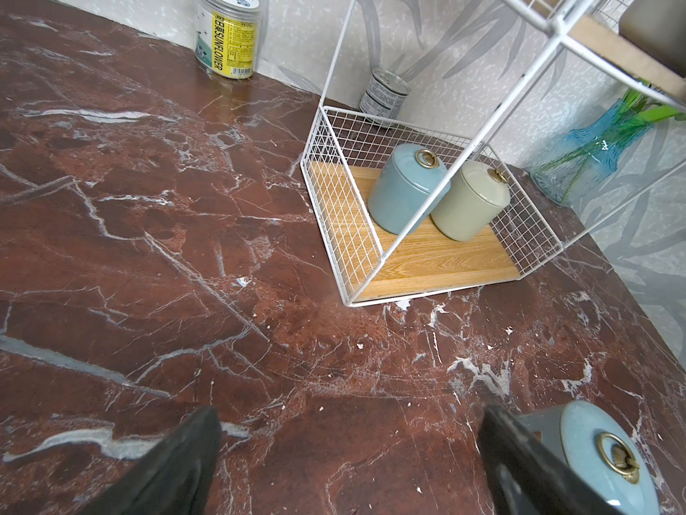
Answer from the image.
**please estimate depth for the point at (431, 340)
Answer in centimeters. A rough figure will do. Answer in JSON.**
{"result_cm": 31}

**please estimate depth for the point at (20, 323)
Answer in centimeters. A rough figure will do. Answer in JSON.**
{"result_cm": 19}

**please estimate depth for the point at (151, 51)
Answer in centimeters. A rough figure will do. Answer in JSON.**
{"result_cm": 39}

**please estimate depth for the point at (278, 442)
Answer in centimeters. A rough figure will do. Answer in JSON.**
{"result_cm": 21}

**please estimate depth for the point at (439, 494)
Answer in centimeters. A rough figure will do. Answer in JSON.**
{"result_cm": 23}

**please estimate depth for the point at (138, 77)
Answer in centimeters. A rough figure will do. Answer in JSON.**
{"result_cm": 36}

